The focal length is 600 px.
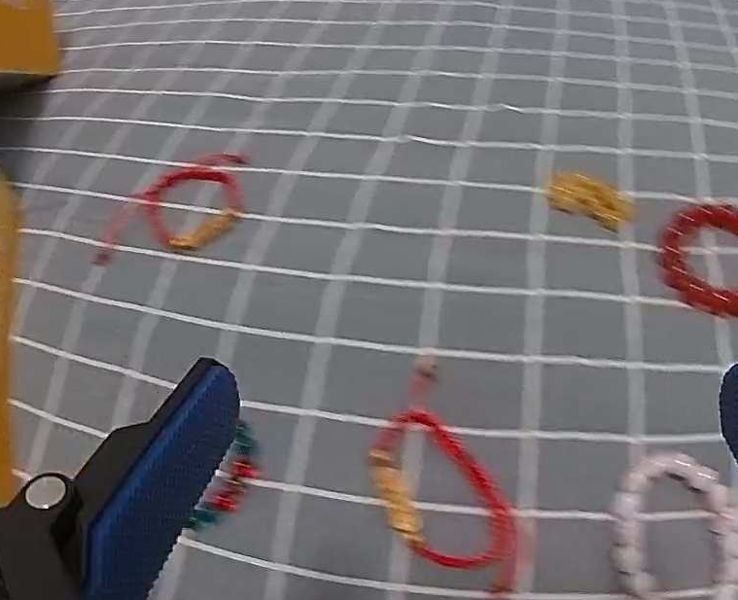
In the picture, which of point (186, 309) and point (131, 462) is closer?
point (131, 462)

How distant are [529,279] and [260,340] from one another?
0.458 ft

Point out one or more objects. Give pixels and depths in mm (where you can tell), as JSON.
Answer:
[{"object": "pink bead bracelet", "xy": [680, 541]}, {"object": "red cord bracelet", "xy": [445, 491]}, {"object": "checked bedspread", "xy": [470, 6], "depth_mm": 463}, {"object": "red bead ring", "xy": [720, 259]}]

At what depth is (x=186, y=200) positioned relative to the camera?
360 mm

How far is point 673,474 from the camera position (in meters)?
0.232

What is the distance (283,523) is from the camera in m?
0.249

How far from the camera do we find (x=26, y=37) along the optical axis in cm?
40.7

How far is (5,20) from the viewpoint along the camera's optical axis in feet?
1.195

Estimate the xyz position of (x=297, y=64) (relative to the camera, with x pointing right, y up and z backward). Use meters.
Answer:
(-0.060, 0.178, -0.437)

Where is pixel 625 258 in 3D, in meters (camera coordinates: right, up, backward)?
(0.135, 0.020, -0.296)

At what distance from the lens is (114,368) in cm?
30.3

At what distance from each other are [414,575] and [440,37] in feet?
1.258

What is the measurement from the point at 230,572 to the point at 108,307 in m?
0.163

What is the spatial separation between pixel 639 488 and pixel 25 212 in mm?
410

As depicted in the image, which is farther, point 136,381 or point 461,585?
point 136,381

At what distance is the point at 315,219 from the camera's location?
1.110 feet

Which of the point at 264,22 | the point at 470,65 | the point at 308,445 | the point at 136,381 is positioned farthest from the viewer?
the point at 264,22

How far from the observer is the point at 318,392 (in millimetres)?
280
